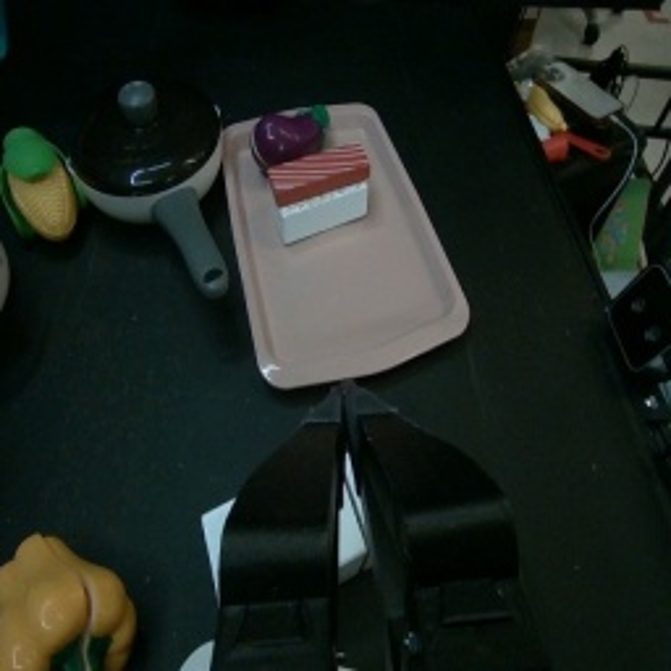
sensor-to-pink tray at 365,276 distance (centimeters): 32
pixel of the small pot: 148,155
